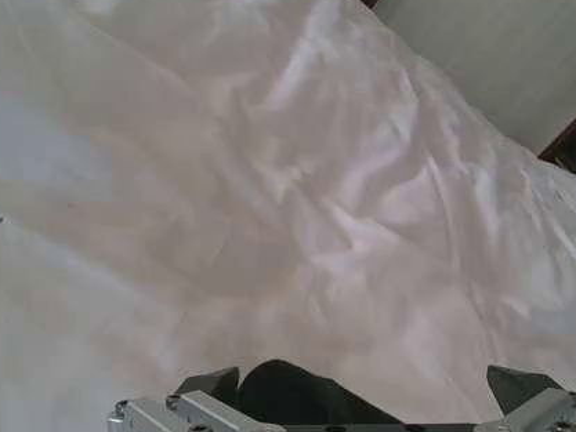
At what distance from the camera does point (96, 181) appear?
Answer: 268 mm
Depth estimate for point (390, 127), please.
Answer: 683 mm
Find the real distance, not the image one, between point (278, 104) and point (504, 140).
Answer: 1138 mm
